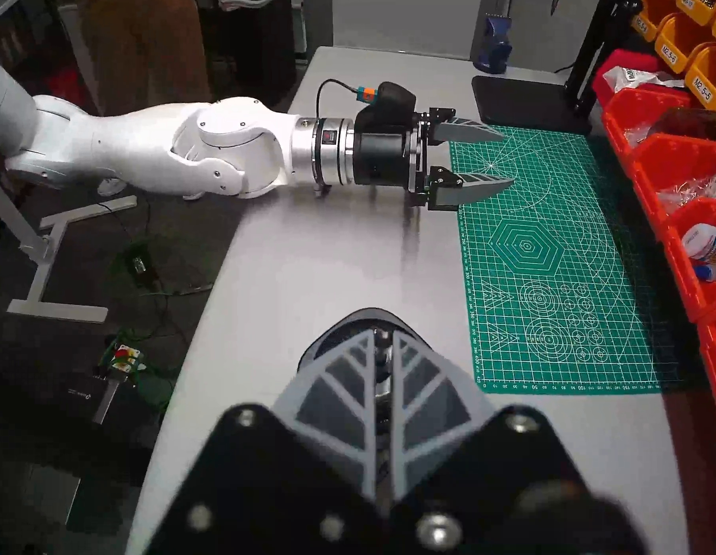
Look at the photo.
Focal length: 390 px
Say the depth of the spot at pixel (649, 508). Tell me briefly.
=> About 297 mm from the camera.
Judging from the image, how far is the spot at pixel (686, 486) from the spot at pixel (363, 198)? Tell me briefly.
=> That's roughly 476 mm.
Checking: how far is the spot at pixel (27, 283) from my camera right now? Tell me briefly.
=> Looks like 1462 mm.
